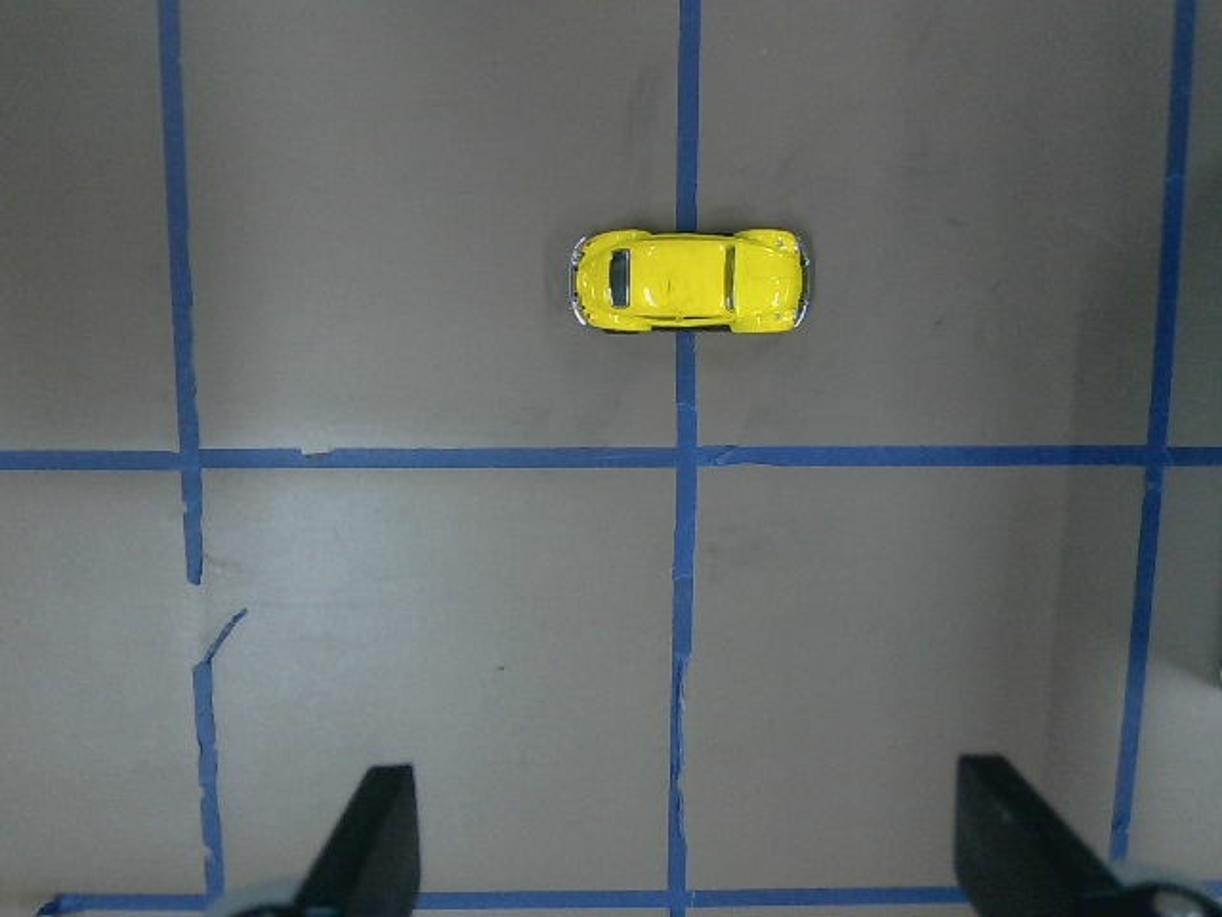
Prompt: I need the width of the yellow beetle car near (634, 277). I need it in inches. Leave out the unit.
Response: 1.7

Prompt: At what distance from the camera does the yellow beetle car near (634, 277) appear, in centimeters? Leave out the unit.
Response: 40.1

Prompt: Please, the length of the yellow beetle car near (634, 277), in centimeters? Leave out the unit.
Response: 11.5

